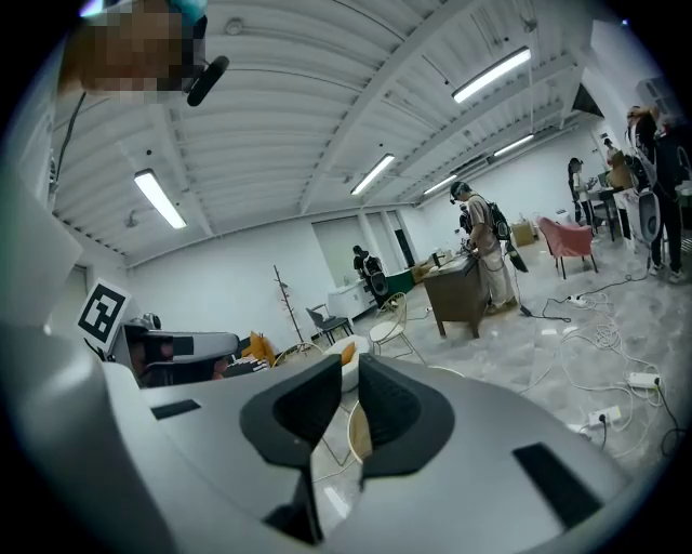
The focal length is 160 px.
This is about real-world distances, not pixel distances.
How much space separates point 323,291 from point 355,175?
8.437 ft

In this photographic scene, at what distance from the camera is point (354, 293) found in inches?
138.59

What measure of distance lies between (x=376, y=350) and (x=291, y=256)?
253.5 cm

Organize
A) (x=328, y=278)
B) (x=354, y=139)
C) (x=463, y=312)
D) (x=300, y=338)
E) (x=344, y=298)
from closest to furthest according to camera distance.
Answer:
(x=463, y=312), (x=354, y=139), (x=300, y=338), (x=344, y=298), (x=328, y=278)

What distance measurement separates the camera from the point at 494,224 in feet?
4.696

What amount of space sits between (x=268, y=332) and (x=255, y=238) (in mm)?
1932

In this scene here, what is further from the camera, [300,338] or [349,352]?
[300,338]

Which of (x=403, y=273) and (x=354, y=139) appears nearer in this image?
(x=354, y=139)

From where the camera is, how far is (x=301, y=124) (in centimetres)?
149.7

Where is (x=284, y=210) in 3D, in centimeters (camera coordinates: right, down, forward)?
(-143.8, -140.2, 336.0)

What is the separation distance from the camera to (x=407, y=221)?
196.88 inches

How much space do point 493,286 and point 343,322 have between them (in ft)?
6.908

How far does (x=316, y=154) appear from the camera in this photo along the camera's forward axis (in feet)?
6.984

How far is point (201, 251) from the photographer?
8.238ft

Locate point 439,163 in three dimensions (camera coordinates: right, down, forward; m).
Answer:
(2.444, -2.987, 3.633)

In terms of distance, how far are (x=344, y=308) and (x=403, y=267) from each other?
253.9cm

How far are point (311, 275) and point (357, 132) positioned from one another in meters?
2.806

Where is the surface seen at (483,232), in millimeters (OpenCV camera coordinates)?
(1442, -446, 1442)

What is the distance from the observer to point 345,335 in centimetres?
290.5

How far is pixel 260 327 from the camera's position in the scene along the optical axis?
2.829 m

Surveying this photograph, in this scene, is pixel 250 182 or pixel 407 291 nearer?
pixel 250 182

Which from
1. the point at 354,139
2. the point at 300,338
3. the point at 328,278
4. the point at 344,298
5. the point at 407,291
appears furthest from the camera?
the point at 407,291

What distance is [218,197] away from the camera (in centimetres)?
201.4
